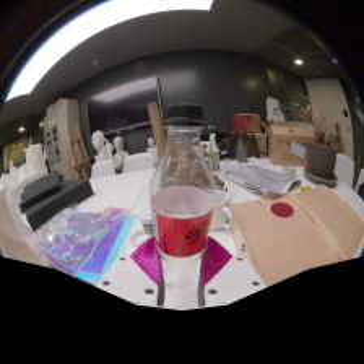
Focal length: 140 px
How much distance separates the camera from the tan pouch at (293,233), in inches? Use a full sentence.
In camera coordinates, the tan pouch at (293,233) has a depth of 10.7 inches.
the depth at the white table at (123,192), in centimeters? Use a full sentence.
The estimated depth of the white table at (123,192) from the camera is 72.1 centimeters.
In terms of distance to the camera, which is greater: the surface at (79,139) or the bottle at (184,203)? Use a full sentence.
Comparing the surface at (79,139) with the bottle at (184,203), the object at greater depth is the surface at (79,139).
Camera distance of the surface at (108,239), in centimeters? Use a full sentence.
Relative to the camera, the surface at (108,239) sits at a depth of 32.2 centimeters.
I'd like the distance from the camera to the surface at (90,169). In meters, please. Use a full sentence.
The surface at (90,169) is at a depth of 2.384 meters.
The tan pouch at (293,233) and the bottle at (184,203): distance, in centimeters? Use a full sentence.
Measured point to point, the tan pouch at (293,233) and the bottle at (184,203) are 37.3 centimeters apart.
